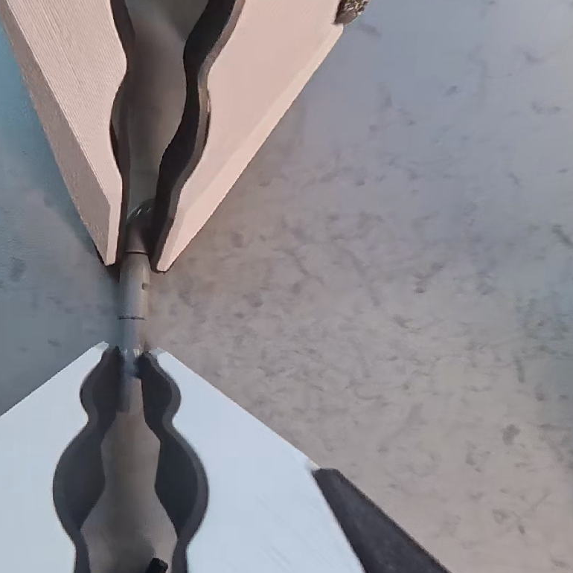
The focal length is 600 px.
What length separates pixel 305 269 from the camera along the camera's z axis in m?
0.17

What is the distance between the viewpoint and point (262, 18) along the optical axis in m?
0.12

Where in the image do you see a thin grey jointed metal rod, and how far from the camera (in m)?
(132, 300), 0.151 m

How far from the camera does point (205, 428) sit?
0.329 ft

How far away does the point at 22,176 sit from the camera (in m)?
0.15

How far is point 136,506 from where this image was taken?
0.14m
